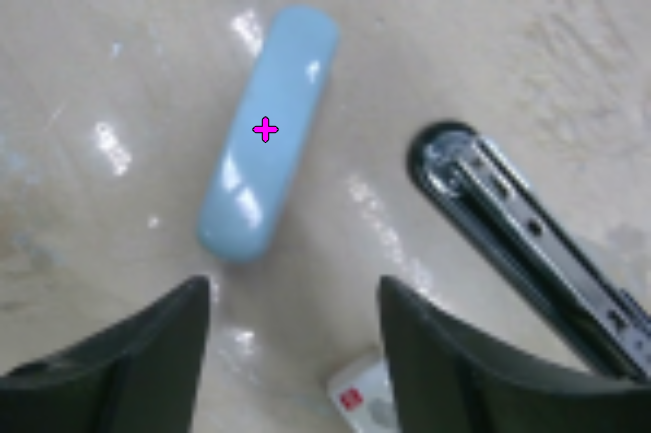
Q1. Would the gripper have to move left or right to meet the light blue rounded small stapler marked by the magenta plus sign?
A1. Should be left.

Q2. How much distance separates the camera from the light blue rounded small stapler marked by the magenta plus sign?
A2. About 165 mm.

